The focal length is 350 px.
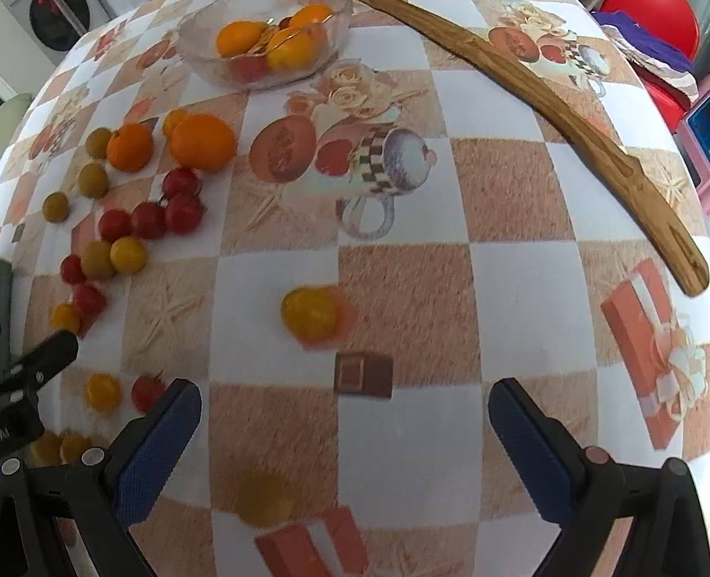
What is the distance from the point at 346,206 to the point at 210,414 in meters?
0.125

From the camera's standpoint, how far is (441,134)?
0.593 feet

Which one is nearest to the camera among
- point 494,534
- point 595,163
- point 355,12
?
point 494,534

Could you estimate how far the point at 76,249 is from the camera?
19.0cm

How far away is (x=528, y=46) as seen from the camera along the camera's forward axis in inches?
7.87

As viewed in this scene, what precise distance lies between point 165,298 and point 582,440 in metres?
0.227

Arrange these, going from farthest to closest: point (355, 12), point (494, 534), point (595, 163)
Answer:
1. point (355, 12)
2. point (595, 163)
3. point (494, 534)

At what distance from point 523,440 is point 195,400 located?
3.96 inches

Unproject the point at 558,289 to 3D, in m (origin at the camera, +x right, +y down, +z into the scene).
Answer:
(0.101, 0.001, 0.149)

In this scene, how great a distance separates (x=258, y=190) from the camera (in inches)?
7.17

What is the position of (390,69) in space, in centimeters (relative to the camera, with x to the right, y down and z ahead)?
(2.5, -15.0, 20.1)

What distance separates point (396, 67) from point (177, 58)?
8.49 inches

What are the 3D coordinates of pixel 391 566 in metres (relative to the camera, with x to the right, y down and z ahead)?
(0.018, 0.128, 0.120)

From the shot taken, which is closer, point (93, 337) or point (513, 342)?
point (513, 342)

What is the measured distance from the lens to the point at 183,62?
23.9cm

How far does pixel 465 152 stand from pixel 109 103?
1.086 ft

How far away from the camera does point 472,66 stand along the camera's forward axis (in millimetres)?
196

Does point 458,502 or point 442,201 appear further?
point 442,201

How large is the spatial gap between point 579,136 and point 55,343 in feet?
1.018

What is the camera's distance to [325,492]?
13.4 cm

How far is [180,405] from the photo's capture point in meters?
0.088

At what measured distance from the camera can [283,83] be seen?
0.654ft

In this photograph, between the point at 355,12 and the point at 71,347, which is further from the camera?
the point at 355,12
